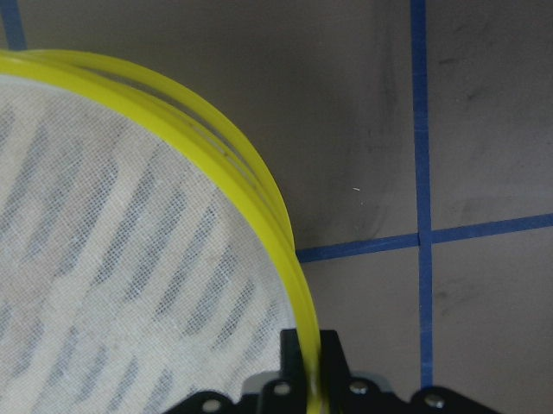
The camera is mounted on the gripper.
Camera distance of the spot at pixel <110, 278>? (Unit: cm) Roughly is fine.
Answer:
16
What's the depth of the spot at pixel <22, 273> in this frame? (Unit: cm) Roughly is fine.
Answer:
16
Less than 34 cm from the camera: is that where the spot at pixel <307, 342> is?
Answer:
yes
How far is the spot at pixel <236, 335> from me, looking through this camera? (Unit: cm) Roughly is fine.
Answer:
17
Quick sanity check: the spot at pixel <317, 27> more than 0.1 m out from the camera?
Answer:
yes
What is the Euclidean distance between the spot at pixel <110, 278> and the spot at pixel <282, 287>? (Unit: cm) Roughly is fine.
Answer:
7
